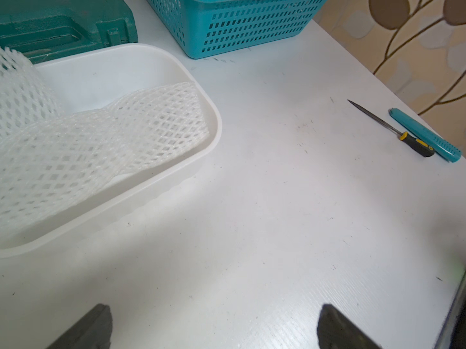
> Sideways move to line up with the green case seen at [46, 28], please.
Left by 20.9 centimeters.
> In the end effector's frame, where vertically is the green case seen at [46, 28] compared with the gripper's line of pointing?
Up by 13.6 centimeters.
